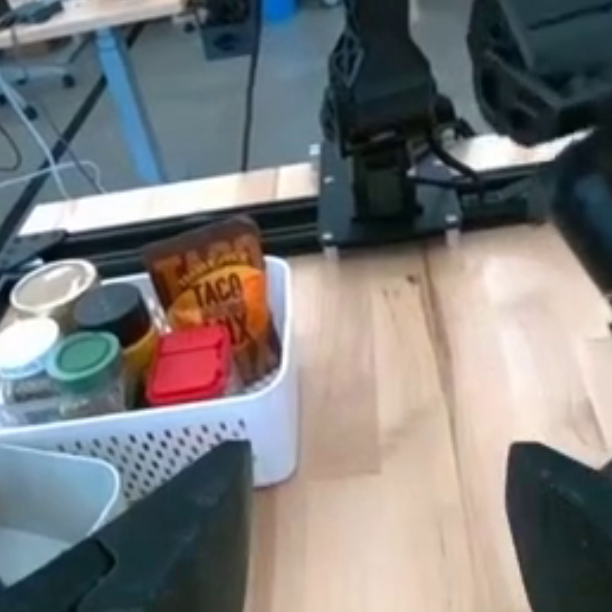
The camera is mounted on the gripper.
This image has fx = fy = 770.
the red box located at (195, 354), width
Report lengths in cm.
4.9
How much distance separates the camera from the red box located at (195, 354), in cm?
47.0
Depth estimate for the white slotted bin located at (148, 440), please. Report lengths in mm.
452
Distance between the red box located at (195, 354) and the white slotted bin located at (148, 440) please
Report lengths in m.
0.059
